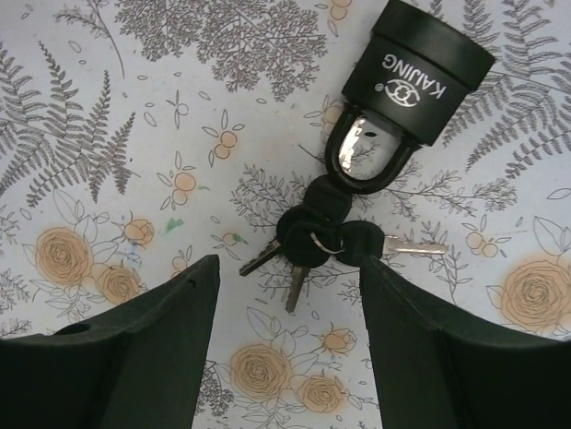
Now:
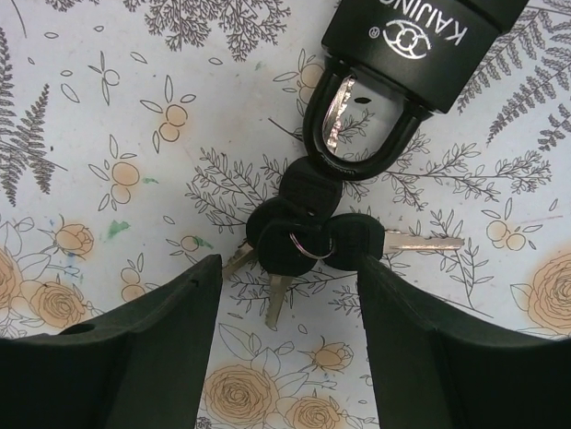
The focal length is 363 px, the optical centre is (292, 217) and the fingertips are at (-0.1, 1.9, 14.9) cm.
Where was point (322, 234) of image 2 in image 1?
[335, 235]
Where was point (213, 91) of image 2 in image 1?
[257, 123]
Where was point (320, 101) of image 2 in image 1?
[338, 133]
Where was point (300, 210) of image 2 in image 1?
[319, 215]
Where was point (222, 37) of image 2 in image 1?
[267, 84]
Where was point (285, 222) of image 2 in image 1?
[307, 223]
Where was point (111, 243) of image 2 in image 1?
[168, 236]
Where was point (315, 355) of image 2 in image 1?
[324, 339]
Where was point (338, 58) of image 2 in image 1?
[353, 103]
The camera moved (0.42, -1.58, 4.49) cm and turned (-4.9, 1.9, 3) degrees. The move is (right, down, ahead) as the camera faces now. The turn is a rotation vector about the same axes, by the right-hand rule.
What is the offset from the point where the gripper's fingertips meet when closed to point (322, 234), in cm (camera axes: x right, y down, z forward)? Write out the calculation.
In image 1: (335, 235)
Lens distortion: small
Corrected for the turn = (335, 235) rotated by (4.9, -1.9, -3) degrees = (323, 202)
Disparity in y = 202 − 234 = -32 px
Pixels from centre = 202 − 217 = -15 px
Depth = (focal length × move down − pixels from centre × move ahead) ÷ disparity = (363 × (-1.58) − (-15) × 4.49) ÷ (-32) = (-573.54 − (-67.35)) ÷ (-32) = -506.19 ÷ (-32) = 15.8 cm
Right of the camera = (x − centre x) × depth ÷ focal length = (322 − 292) × 15.8 ÷ 363 = 1.3 cm
Down from the camera = (y − centre y) × depth ÷ focal length = (234 − 217) × 15.8 ÷ 363 = 0.7 cm
Offset = (right, down, depth) − fingertips = (1.3, 0.7, 15.8) − (-0.1, 1.9, 14.9) = (1.4, -1.2, 0.9) cm
If I closed now, would that point be between the fingertips? maybe
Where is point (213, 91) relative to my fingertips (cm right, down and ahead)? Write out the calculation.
In image 1: (257, 123)
Lens distortion: small
Corrected for the turn = (257, 123) rotated by (4.9, -1.9, -3) degrees = (238, 91)
Disparity in x = 238 − 213 = 25 px
Pixels from centre = 238 − 292 = -54 px
Depth = (focal length × move right − pixels from centre × move ahead) ÷ disparity = (363 × 0.42 − (-54) × 4.49) ÷ 25 = (152.46 − (-242.46)) ÷ 25 = 394.92 ÷ 25 = 15.8 cm
Right of the camera = (x − centre x) × depth ÷ focal length = (213 − 292) × 15.8 ÷ 363 = -3.4 cm
Down from the camera = (y − centre y) × depth ÷ focal length = (91 − 217) × 15.8 ÷ 363 = -5.5 cm
Offset = (right, down, depth) − fingertips = (-3.4, -5.5, 15.8) − (-0.1, 1.9, 14.9) = (-3.3, -7.4, 0.9) cm
If I closed now, would that point be between the fingertips? no
